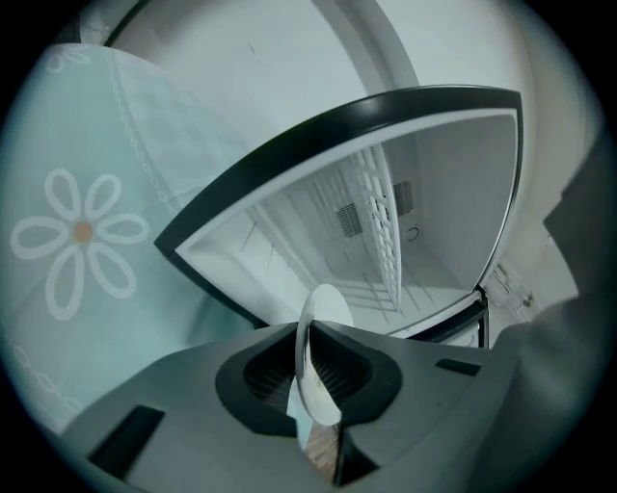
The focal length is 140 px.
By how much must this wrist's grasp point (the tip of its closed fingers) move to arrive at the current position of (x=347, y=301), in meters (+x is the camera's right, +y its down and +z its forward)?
(0.097, 0.095, 0.259)

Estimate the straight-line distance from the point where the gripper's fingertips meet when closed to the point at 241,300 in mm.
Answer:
109

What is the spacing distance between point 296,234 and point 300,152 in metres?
0.26

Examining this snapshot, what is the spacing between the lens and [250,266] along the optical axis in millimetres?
202

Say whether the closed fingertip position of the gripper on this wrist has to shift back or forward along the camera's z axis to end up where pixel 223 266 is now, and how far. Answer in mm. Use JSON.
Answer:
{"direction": "forward", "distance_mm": 45}

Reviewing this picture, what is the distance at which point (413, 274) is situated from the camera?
0.33 m

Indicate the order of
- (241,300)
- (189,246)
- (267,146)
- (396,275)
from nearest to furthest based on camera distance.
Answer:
1. (267,146)
2. (189,246)
3. (241,300)
4. (396,275)

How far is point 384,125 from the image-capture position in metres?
0.07

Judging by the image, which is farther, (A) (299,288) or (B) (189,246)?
(A) (299,288)

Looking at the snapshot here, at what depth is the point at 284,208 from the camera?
29.3 cm

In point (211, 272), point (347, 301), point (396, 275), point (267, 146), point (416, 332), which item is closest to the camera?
point (267, 146)

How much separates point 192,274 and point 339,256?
33.2 centimetres

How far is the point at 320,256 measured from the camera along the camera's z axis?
15.01 inches

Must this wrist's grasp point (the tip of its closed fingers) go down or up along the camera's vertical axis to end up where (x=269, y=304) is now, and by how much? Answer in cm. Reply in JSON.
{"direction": "down", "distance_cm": 3.6}

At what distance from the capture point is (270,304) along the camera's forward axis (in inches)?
8.39

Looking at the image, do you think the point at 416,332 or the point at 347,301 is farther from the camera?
the point at 347,301

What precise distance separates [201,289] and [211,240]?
73 mm

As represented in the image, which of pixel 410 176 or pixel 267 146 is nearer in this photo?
pixel 267 146

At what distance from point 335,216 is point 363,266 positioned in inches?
7.54

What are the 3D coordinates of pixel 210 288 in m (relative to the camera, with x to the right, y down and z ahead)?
(-0.113, 0.048, 0.146)

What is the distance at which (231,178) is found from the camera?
85 mm

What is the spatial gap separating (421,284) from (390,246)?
21.8 cm

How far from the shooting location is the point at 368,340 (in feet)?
0.22

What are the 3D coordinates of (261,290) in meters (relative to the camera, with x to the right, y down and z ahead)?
(-0.069, 0.065, 0.206)

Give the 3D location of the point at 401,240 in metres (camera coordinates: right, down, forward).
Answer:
(0.264, -0.019, 0.371)

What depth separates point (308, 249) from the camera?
36.3 cm

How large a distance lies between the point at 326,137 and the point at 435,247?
1.342ft
